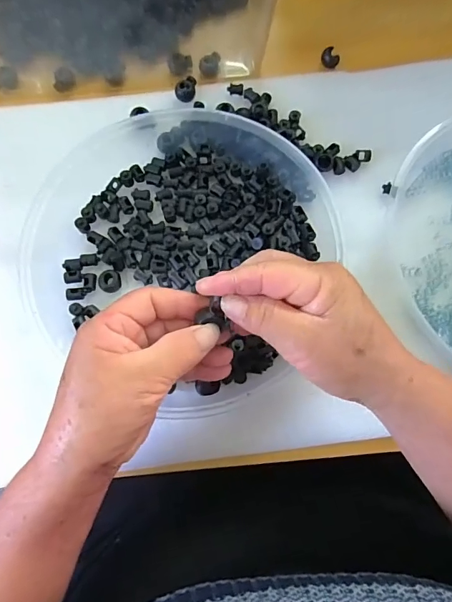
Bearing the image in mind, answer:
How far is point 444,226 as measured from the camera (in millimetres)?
345

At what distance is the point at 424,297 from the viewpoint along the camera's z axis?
1.066 feet

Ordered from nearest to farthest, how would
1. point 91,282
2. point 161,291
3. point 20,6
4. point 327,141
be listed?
point 161,291 < point 91,282 < point 327,141 < point 20,6

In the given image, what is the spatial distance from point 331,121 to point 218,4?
188mm

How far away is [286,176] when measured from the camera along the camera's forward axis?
1.131 feet

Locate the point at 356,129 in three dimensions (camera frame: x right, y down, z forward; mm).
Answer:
(116, -152, 367)

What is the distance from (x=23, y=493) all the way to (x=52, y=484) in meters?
0.020

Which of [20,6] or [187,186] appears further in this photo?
[20,6]

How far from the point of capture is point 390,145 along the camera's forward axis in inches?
14.26

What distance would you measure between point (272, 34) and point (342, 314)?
1.258 ft

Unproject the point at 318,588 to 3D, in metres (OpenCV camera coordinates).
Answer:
(0.046, 0.143, 0.205)

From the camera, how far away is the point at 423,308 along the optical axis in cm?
32.2

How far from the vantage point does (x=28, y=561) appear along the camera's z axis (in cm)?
21.5

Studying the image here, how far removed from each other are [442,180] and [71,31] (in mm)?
372

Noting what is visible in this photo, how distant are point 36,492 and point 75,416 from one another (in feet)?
0.143

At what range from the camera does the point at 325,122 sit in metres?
0.368

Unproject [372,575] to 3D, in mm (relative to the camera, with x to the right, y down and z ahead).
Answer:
(78, 146, 219)

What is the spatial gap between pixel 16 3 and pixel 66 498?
45.4 centimetres

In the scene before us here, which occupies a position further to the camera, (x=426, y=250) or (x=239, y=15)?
(x=239, y=15)

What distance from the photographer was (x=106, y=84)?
0.405 m

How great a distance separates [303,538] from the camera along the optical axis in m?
0.370

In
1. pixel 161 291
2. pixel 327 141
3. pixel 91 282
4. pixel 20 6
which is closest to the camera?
pixel 161 291

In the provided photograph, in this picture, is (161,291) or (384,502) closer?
(161,291)
